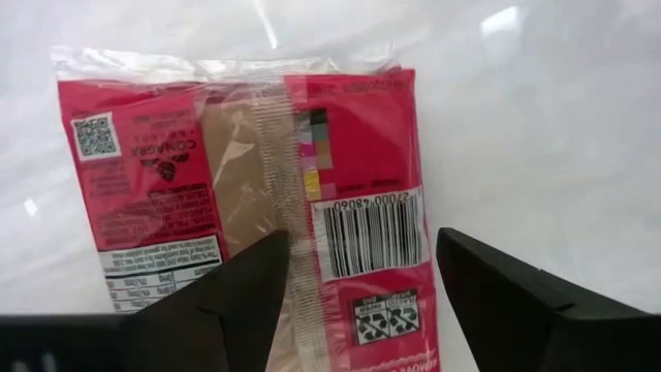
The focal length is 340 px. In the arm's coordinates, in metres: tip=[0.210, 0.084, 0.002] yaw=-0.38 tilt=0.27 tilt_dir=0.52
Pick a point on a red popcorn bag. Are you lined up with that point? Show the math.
Red popcorn bag: pixel (343, 165)
Going straight down, the gripper lands at: (364, 247)
Error right in the picture ≈ -0.009 m
Error up in the picture ≈ 0.028 m
Picture right, in the arm's axes = (cos(yaw), sin(yaw)) = (cos(-0.38), sin(-0.38)) = (0.929, -0.371)
Picture up, in the arm's axes = (-sin(yaw), cos(yaw)) = (0.371, 0.929)
Move = error right × picture right + error up × picture up = -0.009 × (0.929, -0.371) + 0.028 × (0.371, 0.929) = (0.002, 0.029) m
Target = tip + move = (0.210, 0.084) + (0.002, 0.029) = (0.212, 0.113) m
Length of the move = √(0.002² + 0.029²) = 0.029 m
Lined up (within 0.02 m)? 0.029 ≥ 0.02, so no
